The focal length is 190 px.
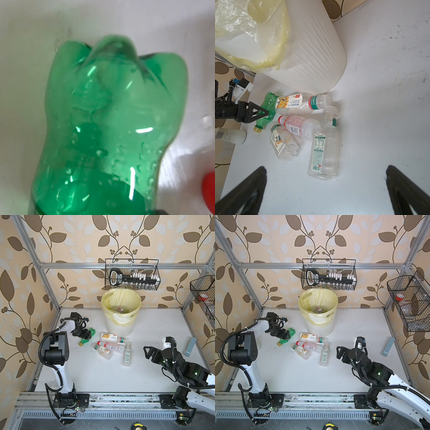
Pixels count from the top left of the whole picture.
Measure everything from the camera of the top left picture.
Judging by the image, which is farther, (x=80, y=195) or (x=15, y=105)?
(x=15, y=105)

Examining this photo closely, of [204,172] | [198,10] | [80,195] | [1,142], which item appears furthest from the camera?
[204,172]

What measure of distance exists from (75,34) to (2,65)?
0.047 m

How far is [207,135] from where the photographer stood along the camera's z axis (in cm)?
15.3

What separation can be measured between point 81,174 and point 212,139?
120 mm

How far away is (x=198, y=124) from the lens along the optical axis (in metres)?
0.149

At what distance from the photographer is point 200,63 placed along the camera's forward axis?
0.142 m

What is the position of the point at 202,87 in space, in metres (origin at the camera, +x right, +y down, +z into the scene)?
(0.063, -0.013, 0.146)

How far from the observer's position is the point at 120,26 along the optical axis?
12.1cm

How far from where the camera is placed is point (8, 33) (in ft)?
0.327

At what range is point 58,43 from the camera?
0.361 feet

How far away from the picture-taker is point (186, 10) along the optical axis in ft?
0.440

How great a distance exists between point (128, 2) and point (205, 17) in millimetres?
54

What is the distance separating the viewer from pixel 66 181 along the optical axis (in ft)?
0.231

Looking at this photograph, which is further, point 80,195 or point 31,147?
point 31,147

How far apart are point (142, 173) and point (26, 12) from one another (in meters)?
0.099

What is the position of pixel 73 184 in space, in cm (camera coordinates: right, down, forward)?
(-1.3, 2.8, 7.0)
